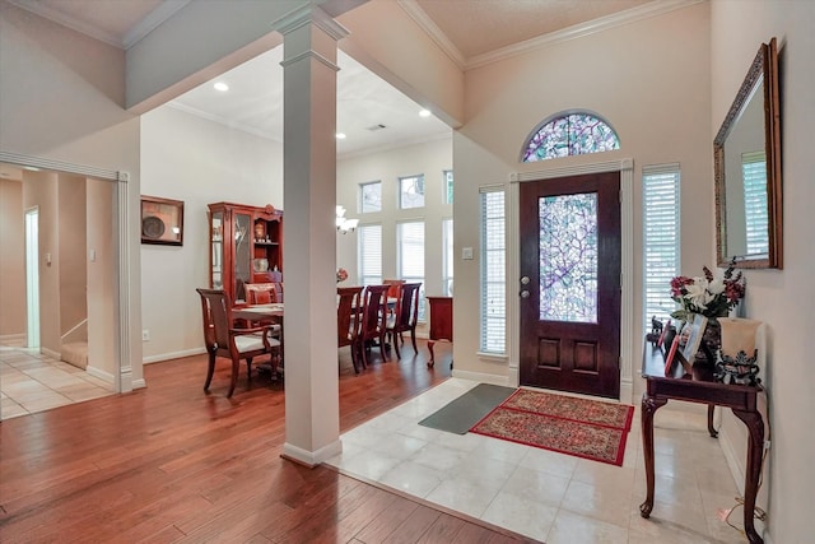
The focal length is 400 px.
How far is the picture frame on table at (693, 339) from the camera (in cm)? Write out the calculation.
Opposite edges: (701, 314), (687, 362)
True size ≈ 24.7 cm
Apparent size = √((701 − 687)² + (362 − 314)²) = 50 px
Depth = focal length × true size / apparent size = 400 × 24.7 / 50 = 197.6 cm
